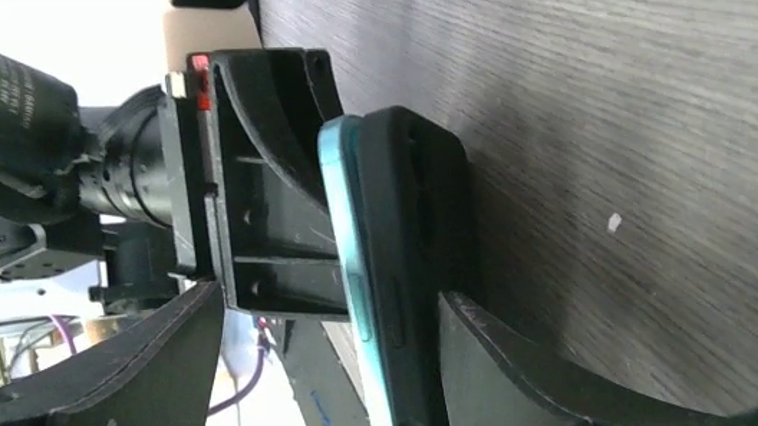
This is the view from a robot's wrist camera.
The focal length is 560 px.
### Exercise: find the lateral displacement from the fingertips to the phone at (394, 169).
1.8 centimetres right.

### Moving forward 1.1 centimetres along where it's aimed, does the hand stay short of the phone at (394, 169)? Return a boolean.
True

